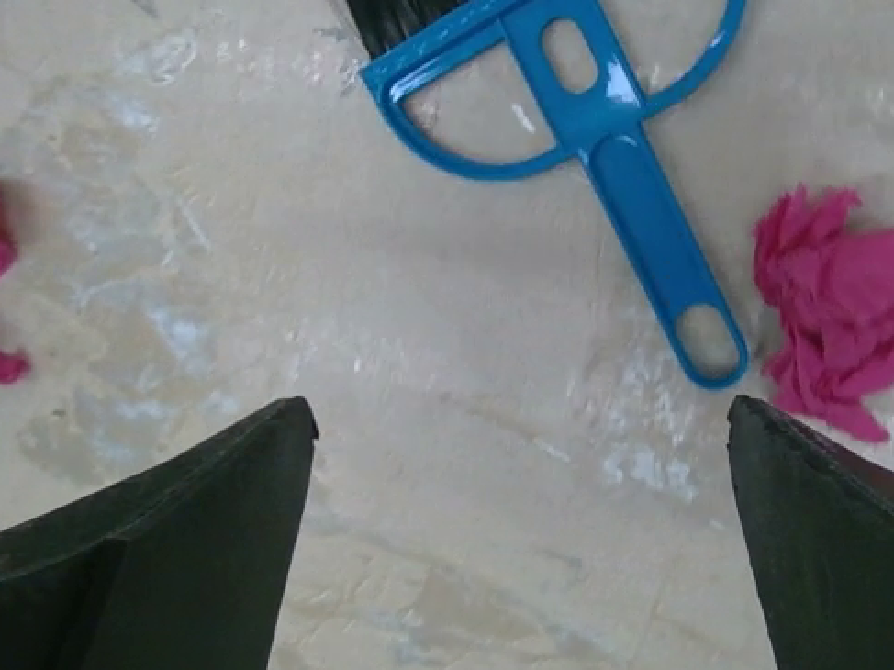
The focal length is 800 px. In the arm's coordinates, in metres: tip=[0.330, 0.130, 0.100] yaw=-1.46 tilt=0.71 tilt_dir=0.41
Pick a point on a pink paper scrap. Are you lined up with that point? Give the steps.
Pink paper scrap: pixel (845, 305)
Spot straight below the gripper: (589, 365)
Gap right in the image ≈ 0.065 m
Gap up in the image ≈ 0.024 m
Image right, in the arm's axes = (cos(yaw), sin(yaw)) = (cos(-1.46), sin(-1.46)) = (0.111, -0.994)
Image up, in the arm's axes = (-sin(yaw), cos(yaw)) = (0.994, 0.111)
Move = gap right * image right + gap up * image up = 0.065 * (0.111, -0.994) + 0.024 * (0.994, 0.111) = (0.031, -0.062) m
Target = tip + move = (0.330, 0.130) + (0.031, -0.062) = (0.361, 0.068) m
Distance to move = sqrt(0.031^2 + (-0.062)^2) = 0.069 m
Lined up (within 0.02 m)? 0.069 >= 0.02, so no
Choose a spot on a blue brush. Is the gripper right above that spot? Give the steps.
Blue brush: pixel (584, 89)
Spot straight below the gripper: (589, 365)
Gap right in the image ≈ -0.001 m
Gap up in the image ≈ 0.078 m
Image right, in the arm's axes = (cos(yaw), sin(yaw)) = (cos(-1.46), sin(-1.46)) = (0.111, -0.994)
Image up, in the arm's axes = (-sin(yaw), cos(yaw)) = (0.994, 0.111)
Move = gap right * image right + gap up * image up = -0.001 * (0.111, -0.994) + 0.078 * (0.994, 0.111) = (0.077, 0.010) m
Target = tip + move = (0.330, 0.130) + (0.077, 0.010) = (0.407, 0.140) m
Distance to move = sqrt(0.077^2 + 0.010^2) = 0.078 m
Lined up (within 0.02 m)? 0.078 >= 0.02, so no
